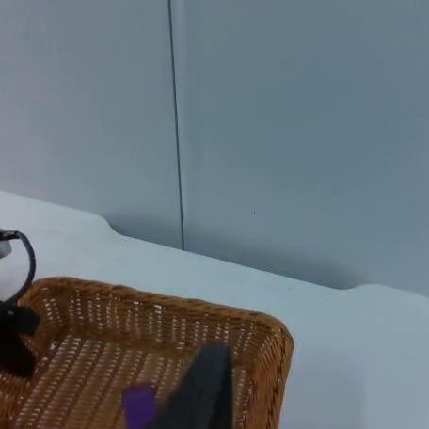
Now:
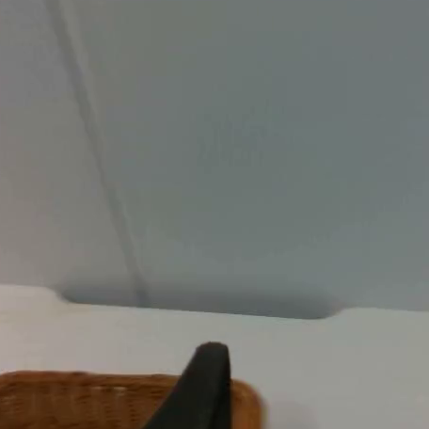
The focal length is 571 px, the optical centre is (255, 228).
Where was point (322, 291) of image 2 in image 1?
[346, 268]
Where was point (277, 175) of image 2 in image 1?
[326, 161]
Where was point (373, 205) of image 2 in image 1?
[409, 204]
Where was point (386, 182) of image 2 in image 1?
[426, 186]
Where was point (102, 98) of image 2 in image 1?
[179, 65]
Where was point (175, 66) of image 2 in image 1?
[253, 49]
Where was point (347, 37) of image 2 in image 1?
[419, 52]
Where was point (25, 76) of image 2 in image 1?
[112, 33]
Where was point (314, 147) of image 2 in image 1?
[367, 143]
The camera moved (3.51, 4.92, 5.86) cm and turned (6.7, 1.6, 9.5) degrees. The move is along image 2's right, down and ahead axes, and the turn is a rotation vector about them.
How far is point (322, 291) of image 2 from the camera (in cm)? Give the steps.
Same point in image 1: (346, 268)
Lens distortion: small
Corrected for the turn = (346, 268) rotated by (-6.7, -1.6, -9.5) degrees = (342, 321)
Shift in y = 321 − 291 = 30 px
Pixels from centre = 321 − 228 = 93 px
Depth = (focal length × move down − pixels from centre × move ahead) ÷ shift = (571 × 4.92 − 93 × 5.86) ÷ 30 = (2809.32 − 544.98) ÷ 30 = 2264.34 ÷ 30 = 75.5 cm
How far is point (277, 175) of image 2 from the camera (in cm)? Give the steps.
Same point in image 1: (326, 161)
Lens distortion: small
Corrected for the turn = (326, 161) rotated by (-6.7, -1.6, -9.5) degrees = (303, 219)
Shift in y = 219 − 175 = 44 px
Pixels from centre = 219 − 228 = -9 px
Depth = (focal length × move down − pixels from centre × move ahead) ÷ shift = (571 × 4.92 − (-9) × 5.86) ÷ 44 = (2809.32 − (-52.74)) ÷ 44 = 2862.06 ÷ 44 = 65.0 cm
